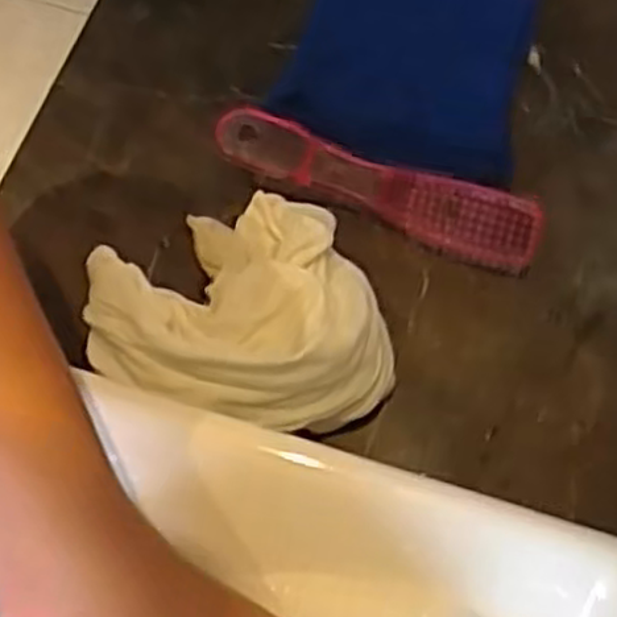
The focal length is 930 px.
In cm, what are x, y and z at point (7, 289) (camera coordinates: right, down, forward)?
(-9.6, -0.7, 30.6)

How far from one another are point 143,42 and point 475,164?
22.7 centimetres

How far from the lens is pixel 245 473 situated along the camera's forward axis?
1.231 feet

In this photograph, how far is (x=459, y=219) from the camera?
1.694ft

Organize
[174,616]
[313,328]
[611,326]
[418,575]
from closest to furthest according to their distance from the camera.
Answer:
[174,616] → [418,575] → [313,328] → [611,326]

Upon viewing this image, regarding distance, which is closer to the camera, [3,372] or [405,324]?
[3,372]

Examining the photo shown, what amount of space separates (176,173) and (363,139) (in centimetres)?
11.1

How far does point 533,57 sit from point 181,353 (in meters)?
0.30

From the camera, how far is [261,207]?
1.643 ft

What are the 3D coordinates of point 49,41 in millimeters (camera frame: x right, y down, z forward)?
(-388, -400, 1374)

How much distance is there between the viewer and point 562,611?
1.189 feet

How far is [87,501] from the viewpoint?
289 millimetres

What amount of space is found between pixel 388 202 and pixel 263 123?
0.08m

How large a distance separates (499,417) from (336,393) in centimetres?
11.6

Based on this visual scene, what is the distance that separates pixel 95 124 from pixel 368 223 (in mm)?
178

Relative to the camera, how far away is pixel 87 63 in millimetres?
580

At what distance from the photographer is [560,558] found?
0.36 m

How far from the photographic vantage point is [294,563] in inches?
14.84

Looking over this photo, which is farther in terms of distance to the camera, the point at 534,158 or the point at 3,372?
the point at 534,158

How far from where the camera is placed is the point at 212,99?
0.56 metres

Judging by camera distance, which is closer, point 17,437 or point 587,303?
point 17,437

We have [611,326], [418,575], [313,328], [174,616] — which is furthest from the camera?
[611,326]

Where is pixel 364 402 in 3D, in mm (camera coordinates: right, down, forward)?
(28, 44, 470)
